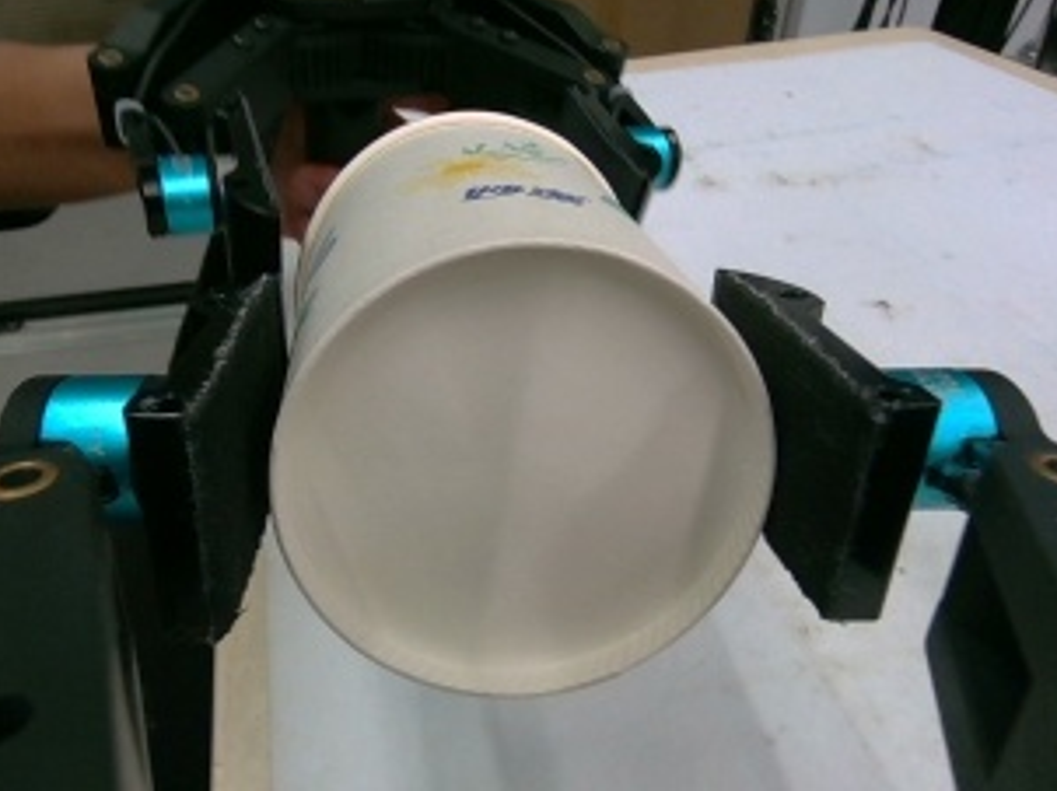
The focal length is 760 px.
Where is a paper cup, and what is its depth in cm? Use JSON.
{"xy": [523, 442], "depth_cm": 7.9}
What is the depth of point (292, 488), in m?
0.081
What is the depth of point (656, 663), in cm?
20.2
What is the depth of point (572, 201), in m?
0.085
